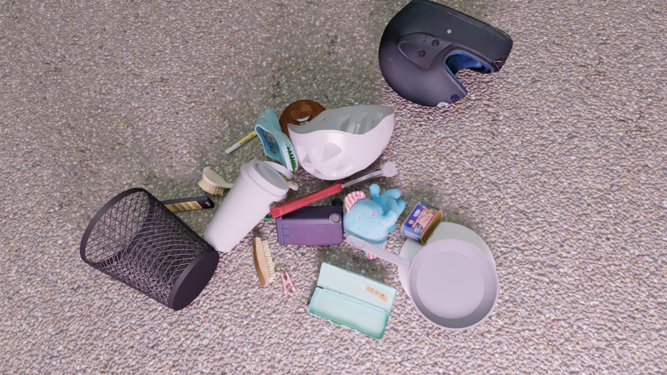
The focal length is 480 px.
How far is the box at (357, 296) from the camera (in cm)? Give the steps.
Edge pixels: (315, 288), (389, 315)
True size parallel to the image plane ≈ 18.3 cm
Size in the image = √((389 − 315)² + (315 − 288)²) = 79 px
Depth = focal length × true size / size in the image = 480 × 18.3 / 79 = 111.2 cm
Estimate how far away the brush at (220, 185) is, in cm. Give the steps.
Edge pixels: (202, 172), (297, 189)
True size parallel to the image plane ≈ 25.2 cm
Size in the image = √((297 − 202)² + (189 − 172)²) = 97 px
Depth = focal length × true size / size in the image = 480 × 25.2 / 97 = 124.7 cm
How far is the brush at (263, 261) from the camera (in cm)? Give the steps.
Edge pixels: (256, 236), (269, 283)
True size parallel to the image plane ≈ 11.9 cm
Size in the image = √((269 − 256)² + (283 − 236)²) = 49 px
Depth = focal length × true size / size in the image = 480 × 11.9 / 49 = 116.6 cm
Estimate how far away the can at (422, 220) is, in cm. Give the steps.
Edge pixels: (431, 206), (410, 239)
True size parallel to the image plane ≈ 9.5 cm
Size in the image = √((431 − 410)² + (239 − 206)²) = 39 px
Depth = focal length × true size / size in the image = 480 × 9.5 / 39 = 116.9 cm
